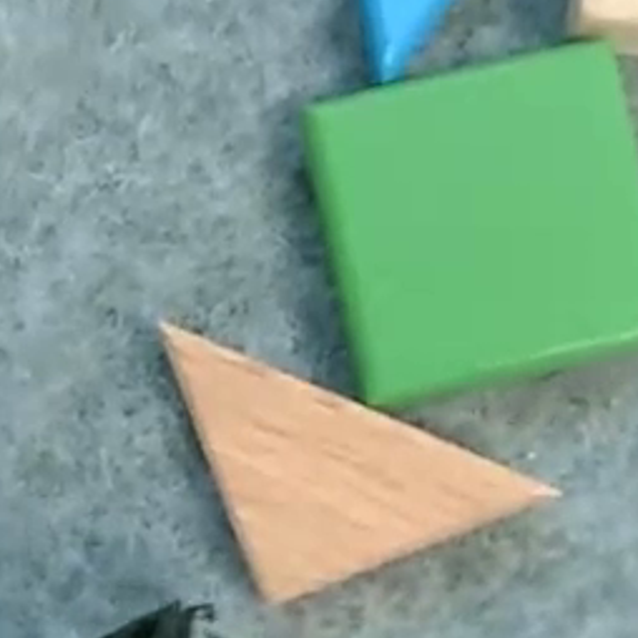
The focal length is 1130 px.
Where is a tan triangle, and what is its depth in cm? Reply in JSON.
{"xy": [337, 488], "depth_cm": 12.6}
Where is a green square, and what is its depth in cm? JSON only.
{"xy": [493, 229], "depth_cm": 12.7}
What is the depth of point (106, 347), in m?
0.137
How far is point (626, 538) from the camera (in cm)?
13.2
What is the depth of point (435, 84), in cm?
12.9
